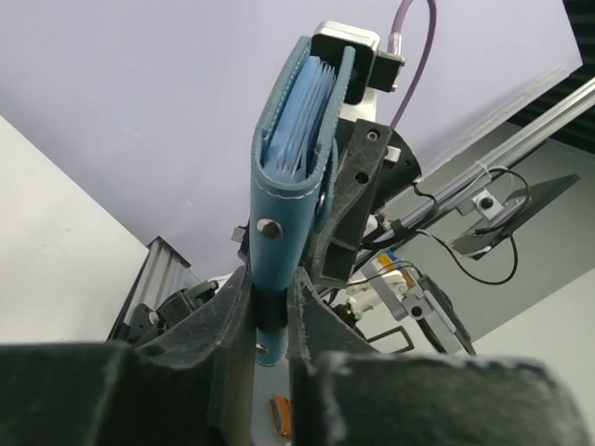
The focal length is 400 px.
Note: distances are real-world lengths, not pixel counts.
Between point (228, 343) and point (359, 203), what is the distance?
0.174 m

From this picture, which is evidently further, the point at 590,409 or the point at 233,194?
the point at 590,409

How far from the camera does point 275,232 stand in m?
0.096

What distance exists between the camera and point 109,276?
0.616 metres

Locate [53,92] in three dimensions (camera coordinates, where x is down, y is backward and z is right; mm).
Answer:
(-219, -664, -410)

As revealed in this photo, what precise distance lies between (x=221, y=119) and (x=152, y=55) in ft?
0.498

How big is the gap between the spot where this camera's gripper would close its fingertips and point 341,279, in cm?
10.1

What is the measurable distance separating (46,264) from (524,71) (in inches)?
37.36

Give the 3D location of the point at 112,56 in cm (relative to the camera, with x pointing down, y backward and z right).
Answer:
(-27.5, -65.5, -30.6)

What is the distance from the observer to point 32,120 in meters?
0.675

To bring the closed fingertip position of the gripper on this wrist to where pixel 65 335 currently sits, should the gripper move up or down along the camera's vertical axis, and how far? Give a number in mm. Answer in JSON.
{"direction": "down", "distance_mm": 119}

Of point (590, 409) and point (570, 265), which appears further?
point (570, 265)

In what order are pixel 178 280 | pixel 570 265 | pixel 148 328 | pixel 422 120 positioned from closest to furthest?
pixel 148 328 → pixel 178 280 → pixel 422 120 → pixel 570 265

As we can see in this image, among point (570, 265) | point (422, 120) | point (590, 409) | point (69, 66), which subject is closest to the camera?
point (69, 66)

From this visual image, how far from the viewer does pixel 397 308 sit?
0.893m

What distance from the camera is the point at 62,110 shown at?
677 millimetres

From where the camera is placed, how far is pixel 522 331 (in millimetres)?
2390

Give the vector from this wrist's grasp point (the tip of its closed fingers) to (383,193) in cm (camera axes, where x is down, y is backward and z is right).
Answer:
(-4.2, -17.8, 7.7)

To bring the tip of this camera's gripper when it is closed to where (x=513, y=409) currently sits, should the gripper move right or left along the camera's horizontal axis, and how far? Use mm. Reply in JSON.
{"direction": "right", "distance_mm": 25}

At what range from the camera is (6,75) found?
25.25 inches

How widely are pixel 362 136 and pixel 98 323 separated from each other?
0.467 m

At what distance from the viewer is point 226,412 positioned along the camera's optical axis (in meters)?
0.053

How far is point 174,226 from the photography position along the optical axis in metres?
0.806

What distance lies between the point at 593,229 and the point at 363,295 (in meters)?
1.859

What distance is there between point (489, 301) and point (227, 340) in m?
2.886

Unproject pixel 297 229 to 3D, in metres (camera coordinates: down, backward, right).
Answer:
(0.001, -0.097, 0.000)

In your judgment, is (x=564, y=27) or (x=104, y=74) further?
(x=564, y=27)
